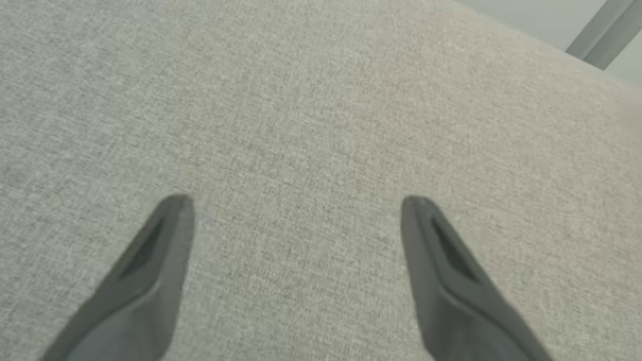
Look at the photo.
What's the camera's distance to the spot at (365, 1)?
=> 33.8 centimeters
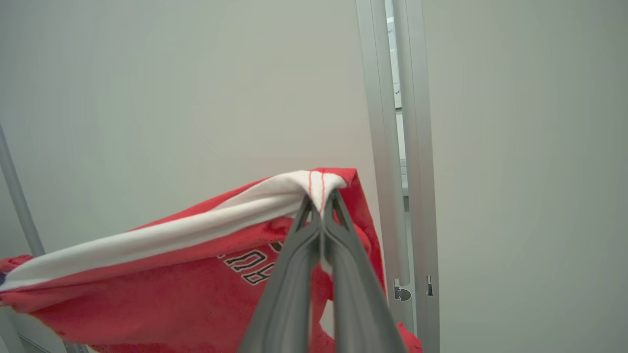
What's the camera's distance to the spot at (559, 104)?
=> 28.7 centimeters
